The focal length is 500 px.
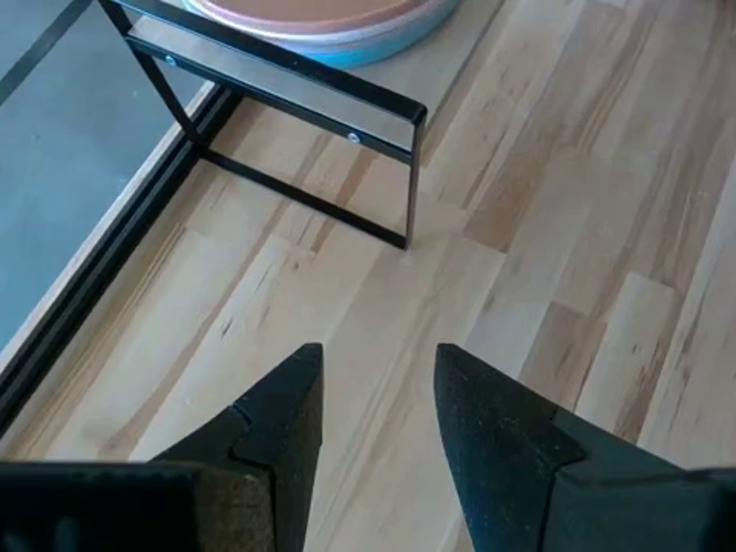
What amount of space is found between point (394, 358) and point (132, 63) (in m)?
1.63

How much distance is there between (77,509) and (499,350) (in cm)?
36.3

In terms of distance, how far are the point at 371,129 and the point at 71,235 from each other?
54.55 inches

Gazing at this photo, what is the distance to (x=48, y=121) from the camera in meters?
1.51

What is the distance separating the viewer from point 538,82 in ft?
1.52

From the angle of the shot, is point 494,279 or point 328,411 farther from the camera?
point 494,279

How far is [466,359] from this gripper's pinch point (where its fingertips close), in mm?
19

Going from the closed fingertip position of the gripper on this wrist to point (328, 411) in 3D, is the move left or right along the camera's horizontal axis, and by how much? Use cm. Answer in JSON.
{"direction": "left", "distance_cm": 3.3}

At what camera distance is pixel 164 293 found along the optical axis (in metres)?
0.40

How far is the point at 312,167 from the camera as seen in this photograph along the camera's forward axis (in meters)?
0.44

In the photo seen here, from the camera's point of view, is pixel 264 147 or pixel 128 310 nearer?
pixel 128 310

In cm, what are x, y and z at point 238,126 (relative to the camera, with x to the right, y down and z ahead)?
(-12.0, -13.8, 45.5)

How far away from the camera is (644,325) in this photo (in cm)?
38.0

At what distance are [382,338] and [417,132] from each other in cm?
18.1

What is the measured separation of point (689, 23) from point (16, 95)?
6.031 ft

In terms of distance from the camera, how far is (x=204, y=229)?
16.43 inches

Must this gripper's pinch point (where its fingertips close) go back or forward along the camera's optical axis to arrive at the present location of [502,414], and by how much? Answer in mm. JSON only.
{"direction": "back", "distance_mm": 35}

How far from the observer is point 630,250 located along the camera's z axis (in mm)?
402

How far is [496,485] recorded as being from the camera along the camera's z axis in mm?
77

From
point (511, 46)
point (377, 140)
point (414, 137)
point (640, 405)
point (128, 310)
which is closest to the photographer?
point (414, 137)

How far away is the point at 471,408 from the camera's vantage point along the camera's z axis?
0.09 meters

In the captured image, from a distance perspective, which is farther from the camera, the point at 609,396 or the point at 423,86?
the point at 609,396

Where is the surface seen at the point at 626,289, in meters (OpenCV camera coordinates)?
(0.198, 0.010, 0.390)

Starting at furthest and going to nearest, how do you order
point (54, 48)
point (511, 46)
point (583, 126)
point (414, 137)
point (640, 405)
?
point (54, 48) → point (511, 46) → point (583, 126) → point (640, 405) → point (414, 137)

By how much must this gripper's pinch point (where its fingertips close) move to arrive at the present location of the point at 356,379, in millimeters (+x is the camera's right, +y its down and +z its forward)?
(-13, 57, 260)

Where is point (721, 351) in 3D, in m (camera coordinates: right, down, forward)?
(0.256, 0.055, 0.371)

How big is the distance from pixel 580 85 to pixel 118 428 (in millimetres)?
487
